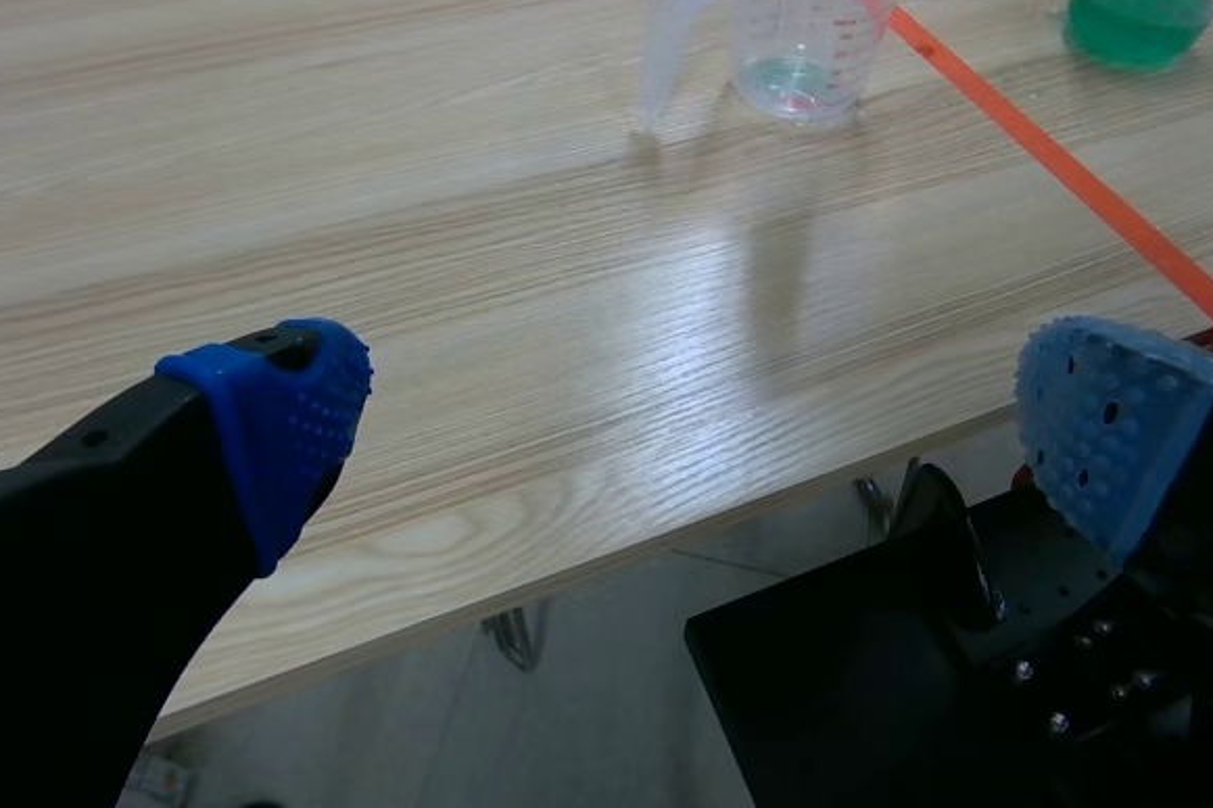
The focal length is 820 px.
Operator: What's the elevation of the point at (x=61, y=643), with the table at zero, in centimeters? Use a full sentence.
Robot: The point at (x=61, y=643) is 20.3cm above the table.
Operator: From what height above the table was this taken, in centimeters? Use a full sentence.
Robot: The lens's height over the table is 27.4cm.
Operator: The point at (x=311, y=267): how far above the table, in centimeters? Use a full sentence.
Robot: Measured up from the table, the point at (x=311, y=267) is at 0.0cm.
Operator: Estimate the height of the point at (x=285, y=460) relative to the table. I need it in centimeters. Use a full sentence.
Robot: Relative to the table, the height of the point at (x=285, y=460) is 18.8cm.
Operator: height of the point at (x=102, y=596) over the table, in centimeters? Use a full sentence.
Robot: Measured up from the table, the point at (x=102, y=596) is at 20.1cm.
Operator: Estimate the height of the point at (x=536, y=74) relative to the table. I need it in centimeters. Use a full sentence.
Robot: The point at (x=536, y=74) is 0.0cm above the table.
